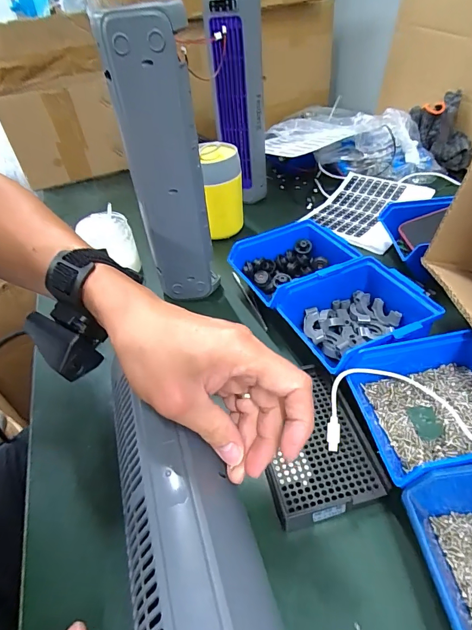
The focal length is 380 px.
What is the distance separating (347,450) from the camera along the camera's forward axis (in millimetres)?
328

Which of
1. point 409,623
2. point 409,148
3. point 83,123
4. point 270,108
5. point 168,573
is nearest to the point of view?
point 168,573

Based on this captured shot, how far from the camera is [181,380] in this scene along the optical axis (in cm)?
23.6

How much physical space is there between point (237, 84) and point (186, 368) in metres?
0.559

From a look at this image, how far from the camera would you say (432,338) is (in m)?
0.346

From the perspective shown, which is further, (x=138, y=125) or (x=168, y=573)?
(x=138, y=125)

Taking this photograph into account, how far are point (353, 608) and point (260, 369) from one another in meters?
0.182

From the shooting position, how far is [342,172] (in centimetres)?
75.3

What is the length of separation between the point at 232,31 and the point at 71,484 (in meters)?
0.626

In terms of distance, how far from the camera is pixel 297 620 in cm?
25.8

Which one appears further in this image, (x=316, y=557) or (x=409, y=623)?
(x=316, y=557)

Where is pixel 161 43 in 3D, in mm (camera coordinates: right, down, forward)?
(-66, -239, 338)

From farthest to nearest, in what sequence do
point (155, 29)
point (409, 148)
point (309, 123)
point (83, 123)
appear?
point (83, 123) → point (309, 123) → point (409, 148) → point (155, 29)

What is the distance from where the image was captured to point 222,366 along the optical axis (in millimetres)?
235

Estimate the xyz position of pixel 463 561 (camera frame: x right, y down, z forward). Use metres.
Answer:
(0.159, 0.172, 0.262)

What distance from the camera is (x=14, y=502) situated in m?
0.467

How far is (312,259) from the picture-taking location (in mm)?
525

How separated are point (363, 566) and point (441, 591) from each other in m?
0.056

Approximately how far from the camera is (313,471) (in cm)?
31.7

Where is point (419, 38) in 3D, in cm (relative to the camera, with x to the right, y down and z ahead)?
(36.3, -54.6, 75.3)

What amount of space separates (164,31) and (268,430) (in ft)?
1.136

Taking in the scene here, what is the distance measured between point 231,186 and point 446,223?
30.9 cm
